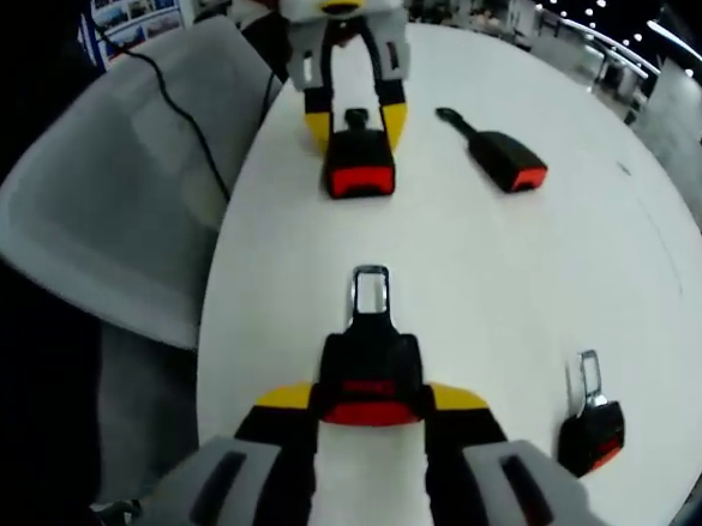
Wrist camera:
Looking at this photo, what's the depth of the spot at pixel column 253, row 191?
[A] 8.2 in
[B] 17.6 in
[A]
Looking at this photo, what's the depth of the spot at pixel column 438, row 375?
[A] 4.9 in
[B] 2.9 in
[A]
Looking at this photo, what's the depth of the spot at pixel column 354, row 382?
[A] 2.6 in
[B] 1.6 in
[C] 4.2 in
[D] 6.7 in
[C]
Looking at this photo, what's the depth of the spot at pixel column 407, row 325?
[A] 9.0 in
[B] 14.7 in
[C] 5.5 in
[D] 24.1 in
[C]
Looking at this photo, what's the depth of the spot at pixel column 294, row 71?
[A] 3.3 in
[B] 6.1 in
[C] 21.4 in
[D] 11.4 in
[B]
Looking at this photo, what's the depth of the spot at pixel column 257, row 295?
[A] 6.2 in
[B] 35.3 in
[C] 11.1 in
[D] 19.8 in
[A]
